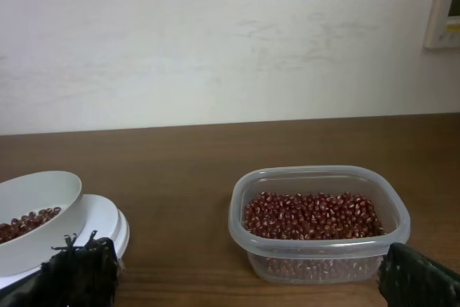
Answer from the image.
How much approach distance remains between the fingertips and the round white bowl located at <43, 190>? Close to 8 inches.
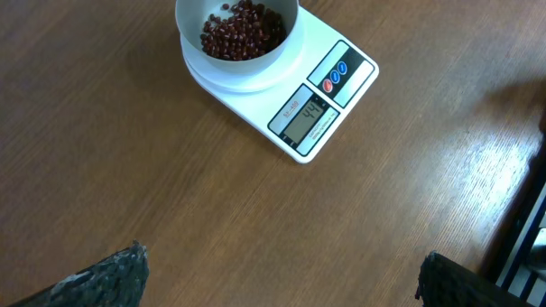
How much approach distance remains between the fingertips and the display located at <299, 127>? Close to 10 inches.
